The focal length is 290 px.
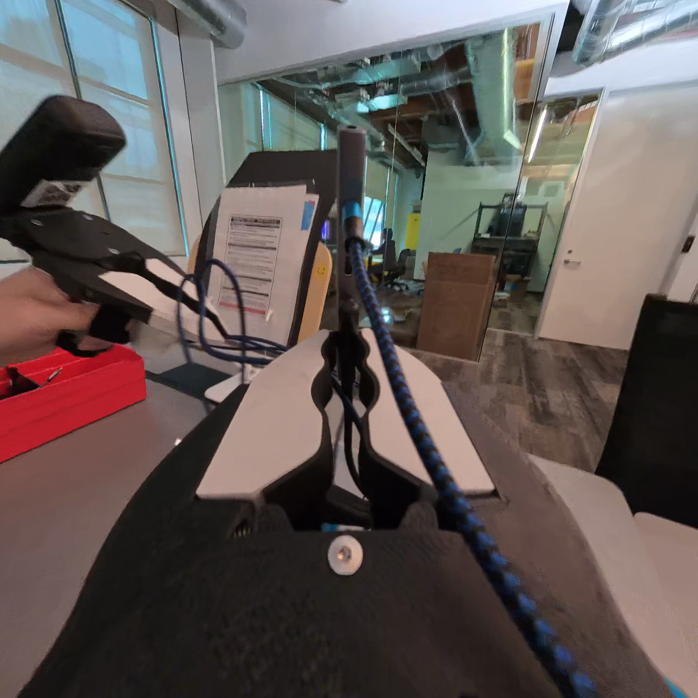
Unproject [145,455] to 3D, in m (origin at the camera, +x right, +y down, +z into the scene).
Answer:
(-0.330, 0.173, 0.479)

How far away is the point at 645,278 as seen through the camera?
299.8cm

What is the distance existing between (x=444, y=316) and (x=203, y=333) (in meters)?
2.694

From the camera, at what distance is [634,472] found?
1.828 ft

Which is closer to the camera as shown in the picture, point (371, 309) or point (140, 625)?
point (140, 625)

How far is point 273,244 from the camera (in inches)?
20.75

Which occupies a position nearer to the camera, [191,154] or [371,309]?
[371,309]

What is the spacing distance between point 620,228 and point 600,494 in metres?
3.714

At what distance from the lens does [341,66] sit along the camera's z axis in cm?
306.5

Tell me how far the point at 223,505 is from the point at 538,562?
6.1 centimetres

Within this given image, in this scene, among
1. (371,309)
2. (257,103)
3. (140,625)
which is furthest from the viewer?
(257,103)

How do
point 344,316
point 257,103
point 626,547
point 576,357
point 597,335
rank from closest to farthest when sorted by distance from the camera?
point 344,316
point 626,547
point 576,357
point 597,335
point 257,103

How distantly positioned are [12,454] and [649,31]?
159.84 inches

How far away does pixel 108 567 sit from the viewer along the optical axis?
5.2 centimetres

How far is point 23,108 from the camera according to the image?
83.74 inches

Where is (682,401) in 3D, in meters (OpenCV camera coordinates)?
(0.605, 0.095, 0.534)

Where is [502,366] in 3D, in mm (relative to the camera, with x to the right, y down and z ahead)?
(1402, 159, 2689)

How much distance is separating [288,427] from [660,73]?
4.286 metres

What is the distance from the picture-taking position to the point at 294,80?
3.351m

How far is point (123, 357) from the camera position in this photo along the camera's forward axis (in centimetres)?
63.5

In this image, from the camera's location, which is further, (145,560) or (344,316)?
(344,316)

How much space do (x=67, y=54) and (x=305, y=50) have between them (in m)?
1.822

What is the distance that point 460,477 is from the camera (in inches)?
2.63
